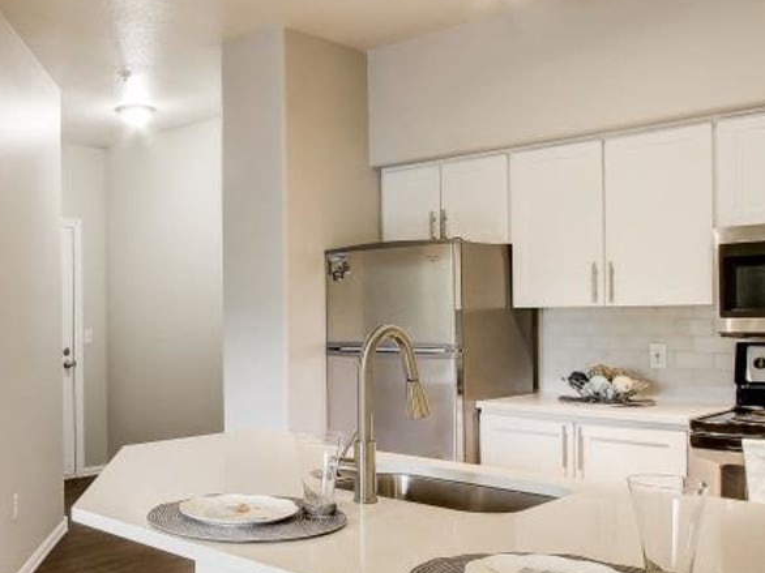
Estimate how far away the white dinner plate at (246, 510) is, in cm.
159.0
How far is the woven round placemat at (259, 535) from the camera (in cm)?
150.5
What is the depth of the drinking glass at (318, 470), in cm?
163.0
